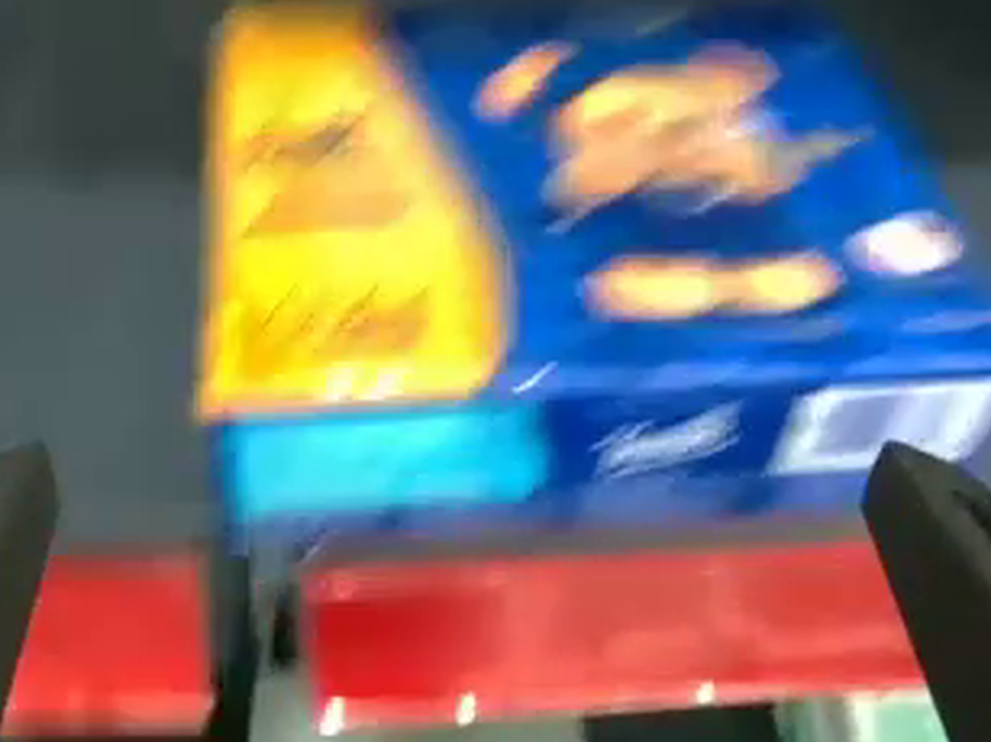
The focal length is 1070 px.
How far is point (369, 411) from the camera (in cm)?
19.3
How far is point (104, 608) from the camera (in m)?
0.228
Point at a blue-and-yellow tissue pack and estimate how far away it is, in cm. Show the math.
Position in the image: (589, 243)
Opposite edges: (205, 276), (958, 223)
Span in the image = sqrt((958 - 205)**2 + (276 - 223)**2) = 755 px
Real span ~ 15.4 cm
Depth = focal length * real span / span in the image = 1070 * 15.4 / 755 = 21.8 cm
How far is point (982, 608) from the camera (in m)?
0.101
